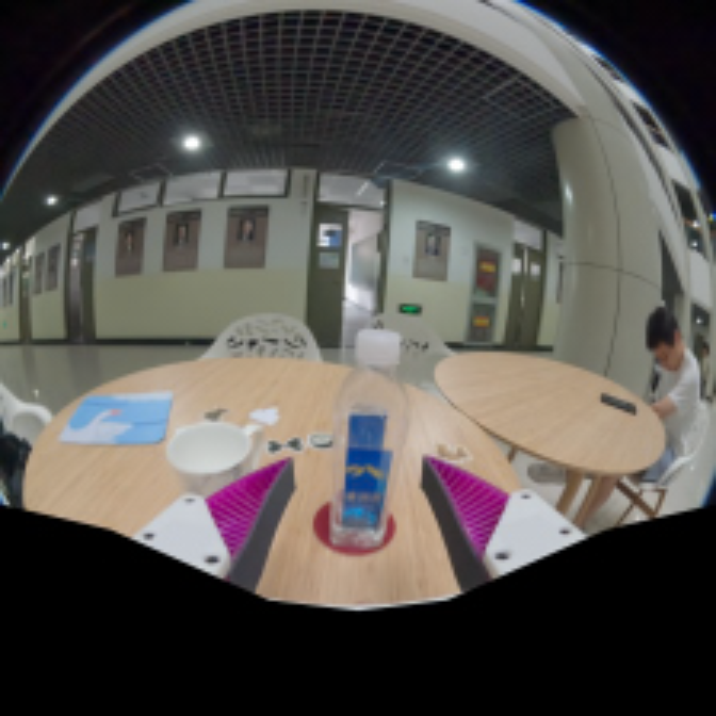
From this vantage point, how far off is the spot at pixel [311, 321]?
413.4 centimeters

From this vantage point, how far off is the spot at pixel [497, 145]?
188.8 centimeters

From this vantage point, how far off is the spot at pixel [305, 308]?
396.9 centimeters

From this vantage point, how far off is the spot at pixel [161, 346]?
353.9 centimeters

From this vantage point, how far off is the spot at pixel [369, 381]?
19.8 centimeters

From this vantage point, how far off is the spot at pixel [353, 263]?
406.8 centimeters

